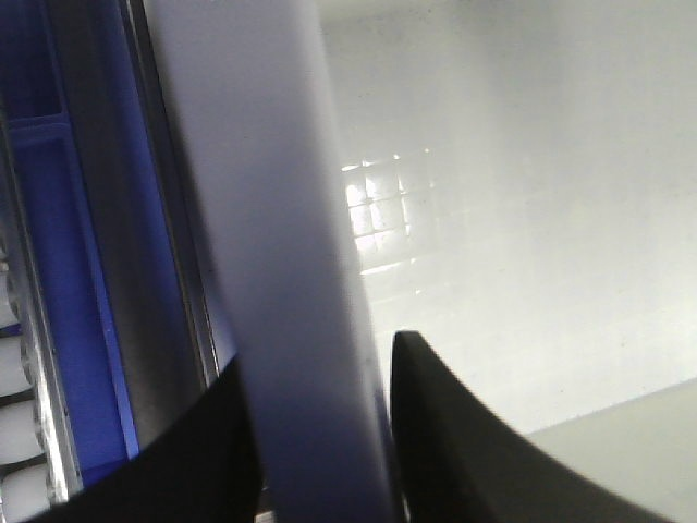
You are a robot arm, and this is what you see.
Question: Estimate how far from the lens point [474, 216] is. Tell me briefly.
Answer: Somewhere near 11.5 inches.

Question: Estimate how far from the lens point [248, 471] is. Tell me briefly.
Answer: Somewhere near 3.3 inches.

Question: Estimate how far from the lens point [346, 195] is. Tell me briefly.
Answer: Somewhere near 11.0 inches.

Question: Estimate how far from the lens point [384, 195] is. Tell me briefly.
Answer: Somewhere near 11.1 inches.

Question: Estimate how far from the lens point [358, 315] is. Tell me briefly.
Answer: Somewhere near 3.0 inches.

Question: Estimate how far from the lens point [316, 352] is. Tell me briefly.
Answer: Somewhere near 3.0 inches.

